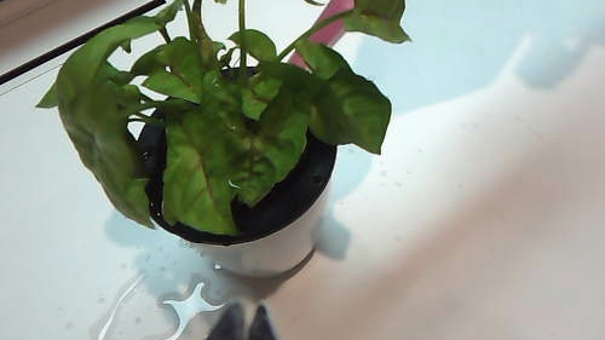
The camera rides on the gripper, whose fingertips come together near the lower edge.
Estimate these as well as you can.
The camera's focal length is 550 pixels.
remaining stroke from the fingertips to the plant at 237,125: 6.7 inches
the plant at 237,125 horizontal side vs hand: left
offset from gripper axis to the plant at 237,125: 0.9 inches to the left, 2.4 inches down
